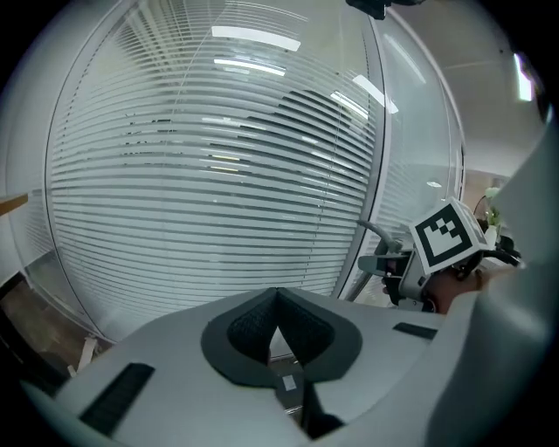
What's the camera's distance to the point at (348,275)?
I'd say 16.7in.

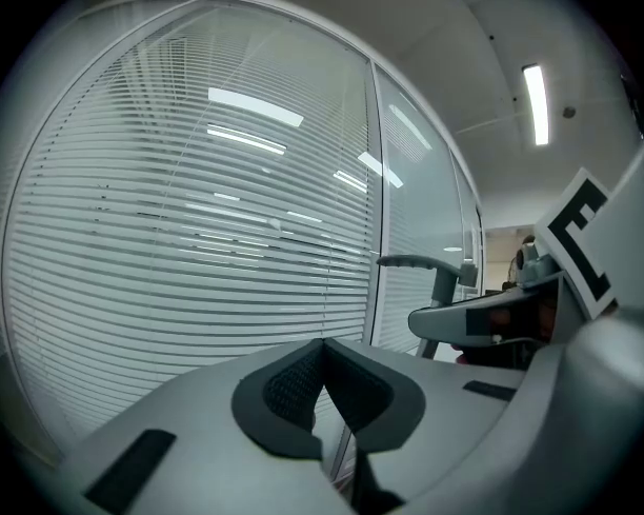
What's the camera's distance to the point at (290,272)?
I'd say 12.4in.

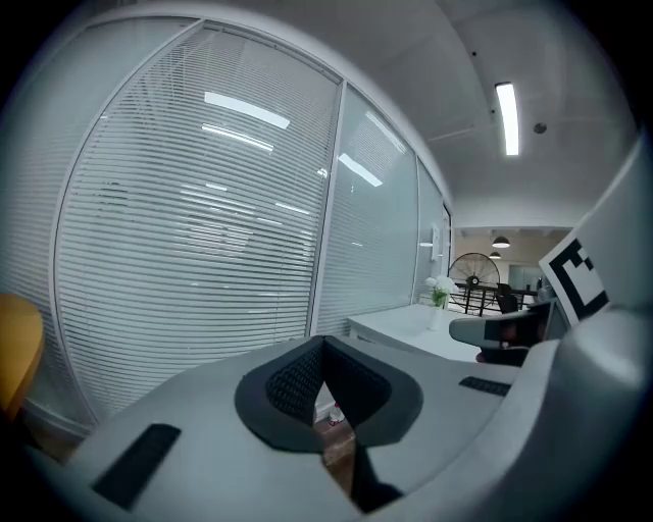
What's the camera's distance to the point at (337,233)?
I'd say 26.5in.

